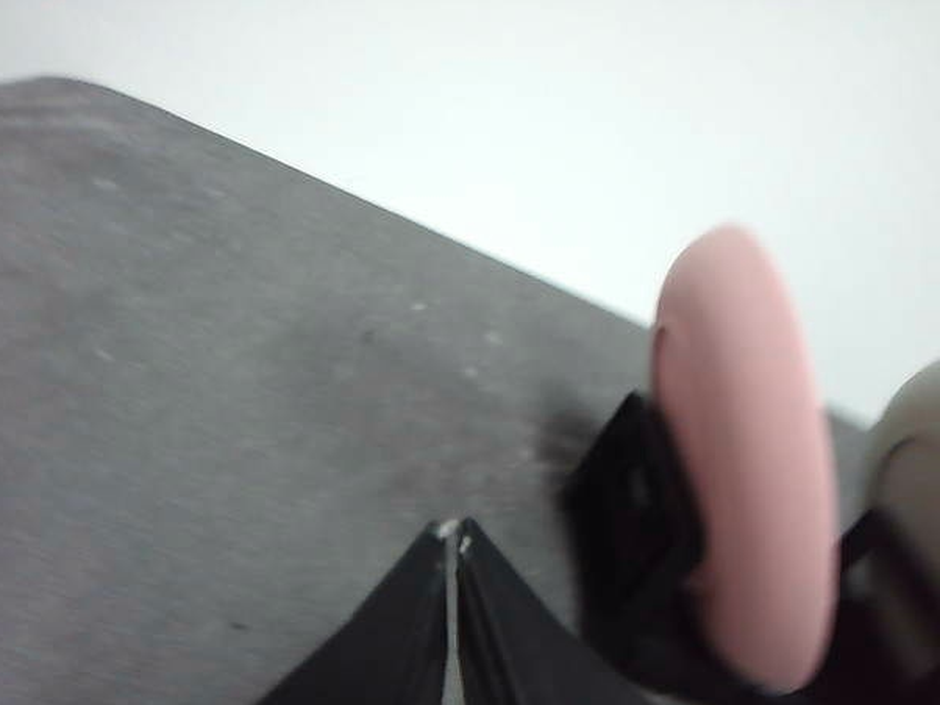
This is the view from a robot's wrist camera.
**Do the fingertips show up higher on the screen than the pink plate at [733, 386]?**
no

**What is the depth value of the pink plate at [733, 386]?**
9.9 in

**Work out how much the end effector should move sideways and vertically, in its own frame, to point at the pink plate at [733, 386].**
right 3.9 in, then down 0.9 in

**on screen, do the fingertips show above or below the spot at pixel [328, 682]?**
above

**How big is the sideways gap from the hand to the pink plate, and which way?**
right 3.9 in

